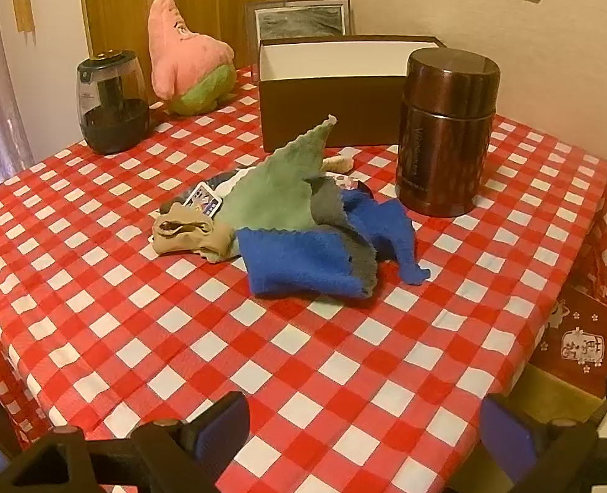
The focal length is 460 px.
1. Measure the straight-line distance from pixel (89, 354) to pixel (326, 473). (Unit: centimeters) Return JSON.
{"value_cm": 24.8}
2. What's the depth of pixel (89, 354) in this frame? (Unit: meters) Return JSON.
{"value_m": 0.400}
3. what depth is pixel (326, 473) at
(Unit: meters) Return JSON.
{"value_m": 0.304}
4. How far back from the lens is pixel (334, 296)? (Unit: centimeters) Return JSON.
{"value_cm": 45.4}
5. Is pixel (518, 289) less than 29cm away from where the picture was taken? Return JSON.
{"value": false}
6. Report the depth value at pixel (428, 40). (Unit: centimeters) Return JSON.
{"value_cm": 83.1}
